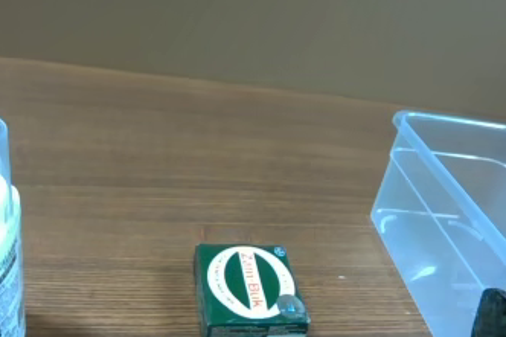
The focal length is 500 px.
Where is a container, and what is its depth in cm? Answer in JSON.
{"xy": [503, 185], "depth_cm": 43.4}
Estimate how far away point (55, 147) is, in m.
0.44
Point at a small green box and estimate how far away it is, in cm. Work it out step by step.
Location: (253, 313)
Endpoints: (197, 296), (299, 296)
Size in pixels = 299 - 197 = 102 px
Physical size ≈ 6.2 cm
Distance from the camera = focal length * physical size / size in pixels = 500 * 6.2 / 102 = 30.4 cm
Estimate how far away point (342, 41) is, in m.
0.64
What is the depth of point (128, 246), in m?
0.35
